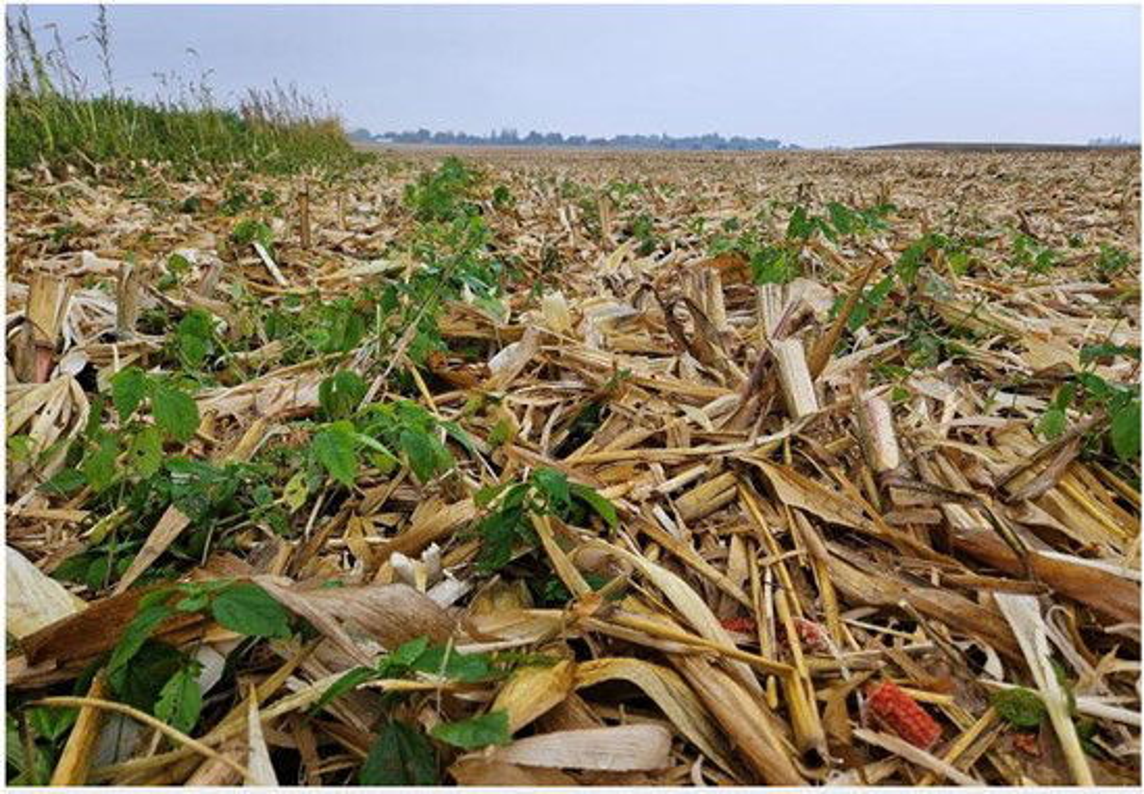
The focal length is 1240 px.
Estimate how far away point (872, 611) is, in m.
1.03
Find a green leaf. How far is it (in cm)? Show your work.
Position in the image: (251, 613)
Opposite edges: (215, 599), (288, 626)
Apparent size = sqrt((288 - 215)^2 + (626 - 599)^2) = 78 px
Real size ≈ 5.7 cm
Distance from the camera = focal length * real size / apparent size = 1240 * 5.7 / 78 = 90.6 cm
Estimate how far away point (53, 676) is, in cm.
94.7
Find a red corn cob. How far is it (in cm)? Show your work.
Position in the image: (903, 715)
Opposite edges: (872, 688), (936, 740)
Apparent size = sqrt((936 - 872)^2 + (740 - 688)^2) = 82 px
Real size ≈ 6.1 cm
Distance from the camera = focal length * real size / apparent size = 1240 * 6.1 / 82 = 92.2 cm
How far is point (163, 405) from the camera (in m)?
1.16
